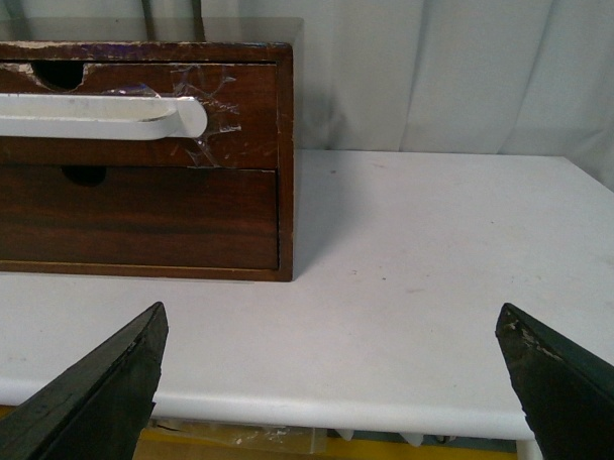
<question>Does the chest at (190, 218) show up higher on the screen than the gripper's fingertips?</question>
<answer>Yes.</answer>
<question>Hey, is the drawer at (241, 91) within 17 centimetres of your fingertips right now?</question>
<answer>No.</answer>
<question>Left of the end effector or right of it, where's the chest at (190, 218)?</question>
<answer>For the chest at (190, 218), it's left.</answer>
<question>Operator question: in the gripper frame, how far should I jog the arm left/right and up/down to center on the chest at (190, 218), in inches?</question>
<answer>Move the gripper 3.8 inches to the left and 4.1 inches down.</answer>
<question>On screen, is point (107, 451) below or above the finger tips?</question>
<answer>In the image, point (107, 451) is below the finger tips.</answer>
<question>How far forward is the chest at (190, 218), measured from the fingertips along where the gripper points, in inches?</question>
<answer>Something like 9.1 inches.</answer>
